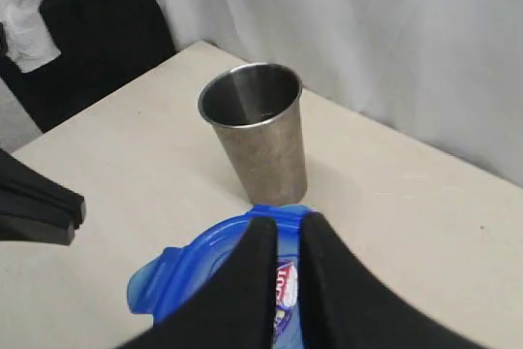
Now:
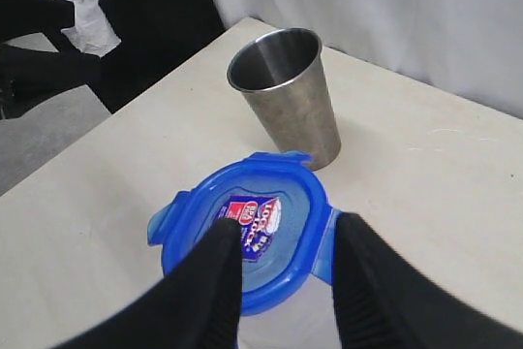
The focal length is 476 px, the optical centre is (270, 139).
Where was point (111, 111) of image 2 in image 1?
[42, 129]
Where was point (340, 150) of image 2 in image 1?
[306, 190]
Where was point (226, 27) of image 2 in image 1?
[177, 49]
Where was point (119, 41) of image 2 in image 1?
[58, 53]
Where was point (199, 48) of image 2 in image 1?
[146, 68]
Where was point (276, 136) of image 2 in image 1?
[244, 174]
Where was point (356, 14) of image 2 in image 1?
[325, 51]
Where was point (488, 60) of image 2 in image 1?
[458, 111]
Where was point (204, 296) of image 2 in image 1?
on the gripper
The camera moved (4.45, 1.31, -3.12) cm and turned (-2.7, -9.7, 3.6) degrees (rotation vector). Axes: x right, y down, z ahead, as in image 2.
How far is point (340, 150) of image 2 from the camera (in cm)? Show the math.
In image 1: (306, 190)
Lens distortion: small
With the camera's turn undone = (306, 190) rotated by (2.7, 9.7, -3.6) degrees = (391, 163)
Parallax in x = 391 − 340 = 51 px
Pixels from centre = 391 − 270 = 121 px
Depth = (focal length × move right − pixels from centre × move ahead) ÷ parallax = (476 × 4.45 − 121 × (-3.12)) ÷ 51 = (2118.2 − (-377.52)) ÷ 51 = 2495.72 ÷ 51 = 48.9 cm
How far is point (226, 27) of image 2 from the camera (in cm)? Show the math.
In image 1: (177, 49)
Lens distortion: small
With the camera's turn undone = (177, 49) rotated by (2.7, 9.7, -3.6) degrees = (252, 31)
Parallax in x = 252 − 226 = 26 px
Pixels from centre = 252 − 270 = -18 px
Depth = (focal length × move right − pixels from centre × move ahead) ÷ parallax = (476 × 4.45 − (-18) × (-3.12)) ÷ 26 = (2118.2 − 56.16) ÷ 26 = 2062.04 ÷ 26 = 79.3 cm
